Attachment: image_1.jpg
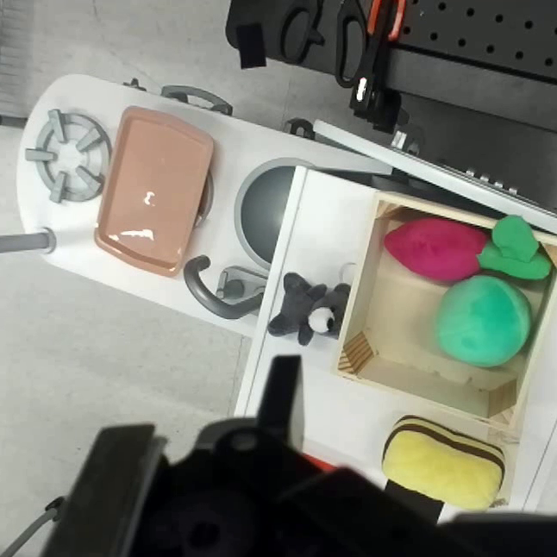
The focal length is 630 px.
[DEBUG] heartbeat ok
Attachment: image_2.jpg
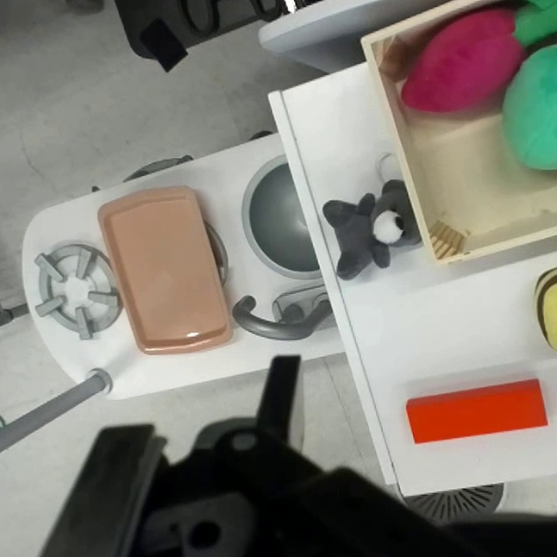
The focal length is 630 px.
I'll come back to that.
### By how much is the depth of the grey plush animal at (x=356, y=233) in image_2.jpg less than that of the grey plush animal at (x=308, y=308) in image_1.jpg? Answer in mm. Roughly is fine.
83 mm

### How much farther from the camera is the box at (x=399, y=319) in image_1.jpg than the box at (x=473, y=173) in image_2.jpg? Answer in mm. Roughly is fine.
92 mm

